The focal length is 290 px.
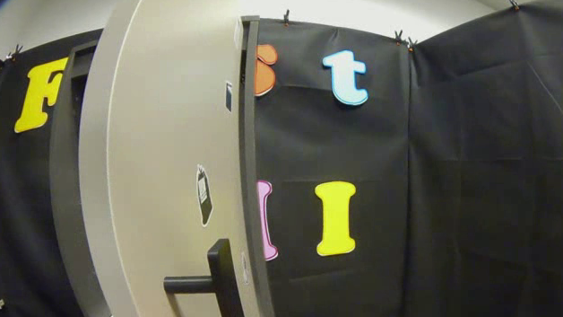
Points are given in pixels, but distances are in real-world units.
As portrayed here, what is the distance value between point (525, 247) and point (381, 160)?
2.263 feet

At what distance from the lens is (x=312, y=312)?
1044 millimetres

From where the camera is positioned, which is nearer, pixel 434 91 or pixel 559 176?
pixel 559 176

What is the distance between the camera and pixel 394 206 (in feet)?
3.778

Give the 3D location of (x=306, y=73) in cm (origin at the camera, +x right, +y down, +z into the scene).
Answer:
(8.0, -38.8, 112.2)

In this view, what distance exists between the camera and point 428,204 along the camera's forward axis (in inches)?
42.17

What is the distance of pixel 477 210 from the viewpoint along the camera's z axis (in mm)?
813

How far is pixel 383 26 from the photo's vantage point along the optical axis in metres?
1.255

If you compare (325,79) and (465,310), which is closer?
(465,310)

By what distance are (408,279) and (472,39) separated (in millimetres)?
1194

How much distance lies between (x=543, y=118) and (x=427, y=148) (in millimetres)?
551

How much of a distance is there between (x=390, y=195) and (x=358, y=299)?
54.0 centimetres

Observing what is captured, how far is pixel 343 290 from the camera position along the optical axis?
1078mm

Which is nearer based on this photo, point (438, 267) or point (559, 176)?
point (559, 176)

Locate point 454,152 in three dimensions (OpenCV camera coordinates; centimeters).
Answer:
(62.6, -4.8, 94.7)

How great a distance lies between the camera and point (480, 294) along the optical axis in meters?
0.722

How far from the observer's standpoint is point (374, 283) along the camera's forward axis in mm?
1104

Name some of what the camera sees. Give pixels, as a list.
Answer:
- white shoe cabinet door (158, 188)
